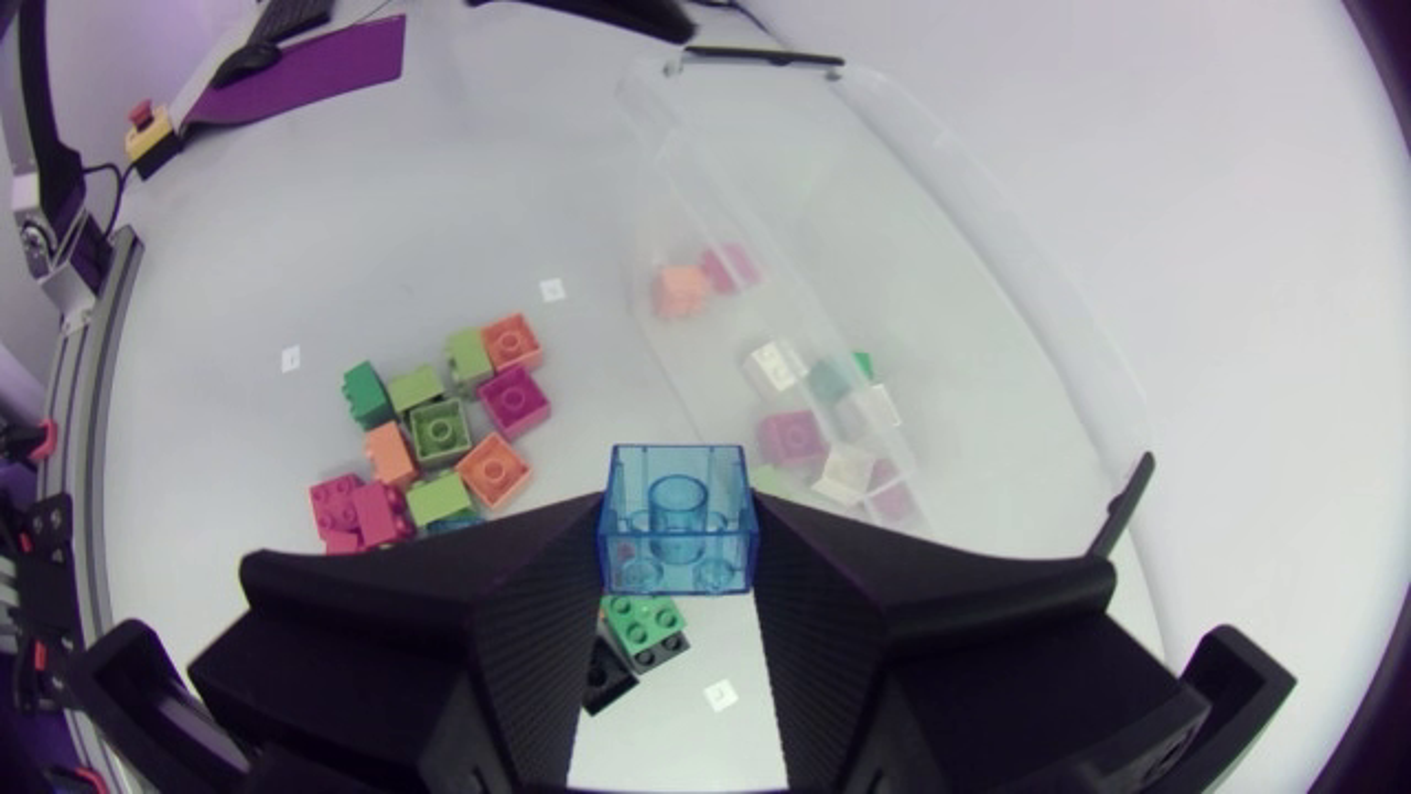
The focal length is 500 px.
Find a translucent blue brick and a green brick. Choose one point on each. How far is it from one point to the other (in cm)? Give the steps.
Translucent blue brick: at (677, 528), depth ~ 9.8 cm
Green brick: at (369, 406), depth ~ 23.9 cm
Offset across the image ~ 17.4 cm
Depth offset = 23.9 - 9.8 = 14.1 cm
Total distance = sqrt(offset across the image**2 + depth offset**2) = sqrt(17.4**2 + 14.1**2) = 22.4 cm
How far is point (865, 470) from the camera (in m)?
0.133
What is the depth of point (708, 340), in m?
0.238
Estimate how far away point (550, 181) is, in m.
0.394
